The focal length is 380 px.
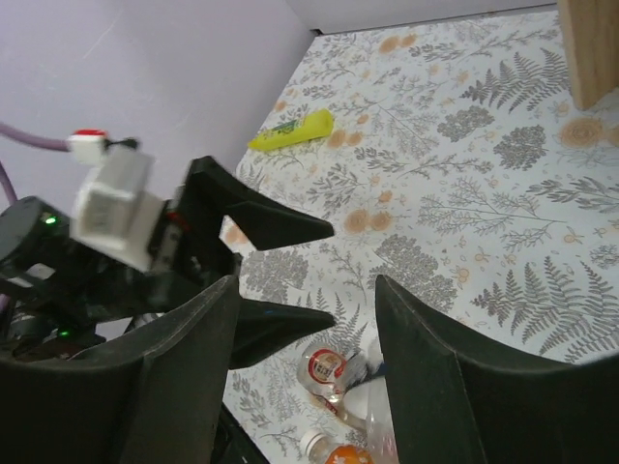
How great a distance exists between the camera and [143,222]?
0.240m

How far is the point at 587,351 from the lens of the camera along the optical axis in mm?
335

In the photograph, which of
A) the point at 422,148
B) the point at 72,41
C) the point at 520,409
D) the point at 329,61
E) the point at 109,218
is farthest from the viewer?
the point at 329,61

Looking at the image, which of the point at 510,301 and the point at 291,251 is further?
the point at 291,251

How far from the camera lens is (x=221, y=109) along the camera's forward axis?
81.2 centimetres

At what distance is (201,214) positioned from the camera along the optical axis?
287 millimetres

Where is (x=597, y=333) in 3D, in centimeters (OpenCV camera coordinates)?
(25.7, 8.7, 33.6)

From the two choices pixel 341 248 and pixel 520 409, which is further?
pixel 341 248

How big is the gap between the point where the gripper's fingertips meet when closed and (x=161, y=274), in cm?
12.5

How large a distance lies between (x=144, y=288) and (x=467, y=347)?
0.704 feet

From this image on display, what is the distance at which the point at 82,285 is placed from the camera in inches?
10.46

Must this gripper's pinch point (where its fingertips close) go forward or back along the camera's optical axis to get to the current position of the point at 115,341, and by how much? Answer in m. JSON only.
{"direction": "back", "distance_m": 0.066}

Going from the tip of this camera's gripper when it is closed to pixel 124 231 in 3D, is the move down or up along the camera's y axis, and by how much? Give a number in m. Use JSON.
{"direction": "up", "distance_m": 0.022}

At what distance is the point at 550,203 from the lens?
0.405 m

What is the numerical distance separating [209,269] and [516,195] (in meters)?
0.352

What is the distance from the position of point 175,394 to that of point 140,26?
767 millimetres

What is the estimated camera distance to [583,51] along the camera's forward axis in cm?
36.3

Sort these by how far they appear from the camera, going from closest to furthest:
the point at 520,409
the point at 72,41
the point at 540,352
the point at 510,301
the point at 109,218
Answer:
the point at 520,409 < the point at 109,218 < the point at 540,352 < the point at 510,301 < the point at 72,41

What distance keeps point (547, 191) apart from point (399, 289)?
0.376 meters

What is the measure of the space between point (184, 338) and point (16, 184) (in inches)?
27.83

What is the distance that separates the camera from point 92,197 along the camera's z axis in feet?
0.669

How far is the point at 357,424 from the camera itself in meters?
0.408

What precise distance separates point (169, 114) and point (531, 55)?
621mm

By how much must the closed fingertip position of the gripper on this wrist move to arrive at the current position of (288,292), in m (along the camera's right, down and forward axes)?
(-0.031, 0.067, 0.435)

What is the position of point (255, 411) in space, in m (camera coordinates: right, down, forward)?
(-0.076, 0.245, 0.530)

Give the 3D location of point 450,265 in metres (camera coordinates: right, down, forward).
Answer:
(0.165, 0.034, 0.446)

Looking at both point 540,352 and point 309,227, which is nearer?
point 309,227
